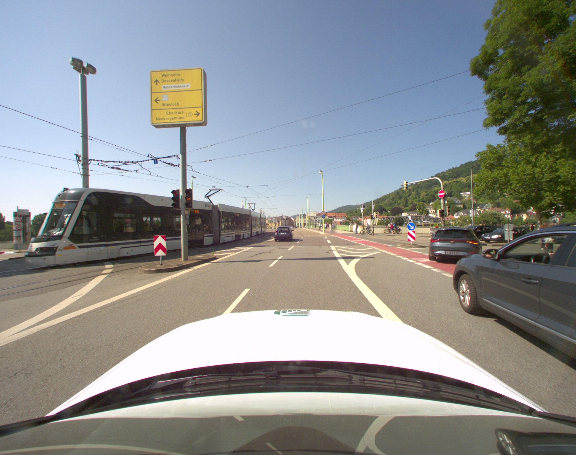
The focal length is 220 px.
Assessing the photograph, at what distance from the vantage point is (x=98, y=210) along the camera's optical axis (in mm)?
10769

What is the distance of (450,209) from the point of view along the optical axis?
54.9 feet

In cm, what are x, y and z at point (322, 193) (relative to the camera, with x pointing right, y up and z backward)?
(600, 583, -3868)

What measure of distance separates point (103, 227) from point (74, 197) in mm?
1745

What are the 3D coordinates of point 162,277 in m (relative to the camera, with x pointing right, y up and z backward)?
(-3.83, -1.53, -6.87)

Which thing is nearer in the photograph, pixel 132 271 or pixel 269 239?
pixel 132 271

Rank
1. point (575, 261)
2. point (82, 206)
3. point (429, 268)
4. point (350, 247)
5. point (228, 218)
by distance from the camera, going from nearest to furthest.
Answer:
point (575, 261)
point (429, 268)
point (82, 206)
point (350, 247)
point (228, 218)

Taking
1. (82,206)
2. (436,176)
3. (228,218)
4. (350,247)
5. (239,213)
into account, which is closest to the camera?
(82,206)

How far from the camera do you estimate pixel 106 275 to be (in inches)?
296

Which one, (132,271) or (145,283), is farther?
(132,271)

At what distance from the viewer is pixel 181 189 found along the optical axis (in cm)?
961

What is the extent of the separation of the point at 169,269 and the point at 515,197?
146 feet

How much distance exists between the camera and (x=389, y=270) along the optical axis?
288 inches

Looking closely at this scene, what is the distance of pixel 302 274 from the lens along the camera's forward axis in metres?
6.88

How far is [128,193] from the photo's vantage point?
12063 mm

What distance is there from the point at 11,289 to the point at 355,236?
88.5 feet

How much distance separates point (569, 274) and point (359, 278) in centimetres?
437

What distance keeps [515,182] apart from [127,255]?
4401 centimetres

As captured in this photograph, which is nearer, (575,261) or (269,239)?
(575,261)

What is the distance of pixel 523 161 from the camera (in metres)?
31.2

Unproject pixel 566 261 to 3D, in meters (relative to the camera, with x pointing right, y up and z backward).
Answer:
(2.73, -0.33, -2.17)

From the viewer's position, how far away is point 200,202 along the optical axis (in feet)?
56.4

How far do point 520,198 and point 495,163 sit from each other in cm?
629
